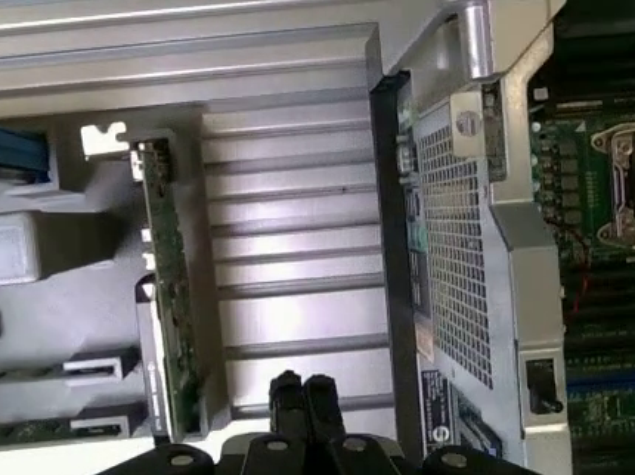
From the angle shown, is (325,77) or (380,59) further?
(325,77)

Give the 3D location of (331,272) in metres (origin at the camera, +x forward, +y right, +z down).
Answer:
(0.372, 0.008, 0.022)

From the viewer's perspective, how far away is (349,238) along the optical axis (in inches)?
14.61

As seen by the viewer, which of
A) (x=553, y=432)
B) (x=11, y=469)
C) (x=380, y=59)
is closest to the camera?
(x=553, y=432)

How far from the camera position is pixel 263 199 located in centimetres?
36.8

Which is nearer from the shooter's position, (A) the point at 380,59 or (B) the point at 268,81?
(A) the point at 380,59

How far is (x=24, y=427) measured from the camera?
34.5 centimetres

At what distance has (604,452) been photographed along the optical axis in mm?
373

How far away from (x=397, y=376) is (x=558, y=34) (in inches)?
8.90

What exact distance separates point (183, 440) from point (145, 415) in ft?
0.197

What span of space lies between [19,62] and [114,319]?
0.576 feet

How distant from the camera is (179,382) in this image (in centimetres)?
30.1

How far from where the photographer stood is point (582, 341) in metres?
0.369

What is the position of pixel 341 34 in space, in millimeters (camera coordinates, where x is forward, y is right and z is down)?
(365, 15, -127)

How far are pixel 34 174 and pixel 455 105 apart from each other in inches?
8.83

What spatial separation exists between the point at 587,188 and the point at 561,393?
0.191 metres

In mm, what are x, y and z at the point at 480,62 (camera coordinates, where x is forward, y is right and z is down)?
(216, 58, -63)

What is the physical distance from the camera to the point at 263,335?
1.217 ft

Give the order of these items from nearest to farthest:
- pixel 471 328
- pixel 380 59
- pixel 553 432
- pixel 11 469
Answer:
pixel 553 432
pixel 471 328
pixel 380 59
pixel 11 469

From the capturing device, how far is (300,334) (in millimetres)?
372

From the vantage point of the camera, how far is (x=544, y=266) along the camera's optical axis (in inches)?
8.32

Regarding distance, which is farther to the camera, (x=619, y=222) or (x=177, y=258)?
(x=619, y=222)

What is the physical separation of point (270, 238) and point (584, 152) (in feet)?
0.647
